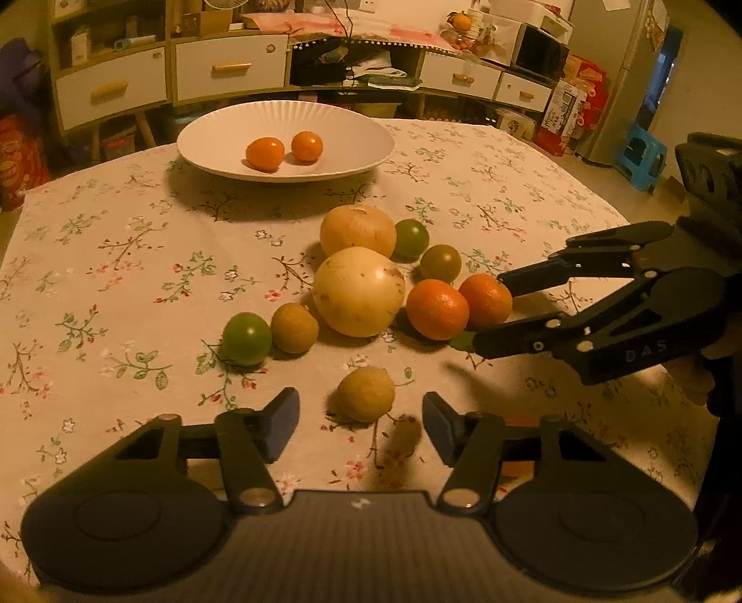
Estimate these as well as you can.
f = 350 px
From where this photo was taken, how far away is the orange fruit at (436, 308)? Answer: 189 mm
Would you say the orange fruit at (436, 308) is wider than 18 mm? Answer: Yes
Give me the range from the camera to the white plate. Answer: 295 mm
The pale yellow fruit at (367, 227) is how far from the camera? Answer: 211 mm
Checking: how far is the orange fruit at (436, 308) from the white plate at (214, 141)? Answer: 278 mm
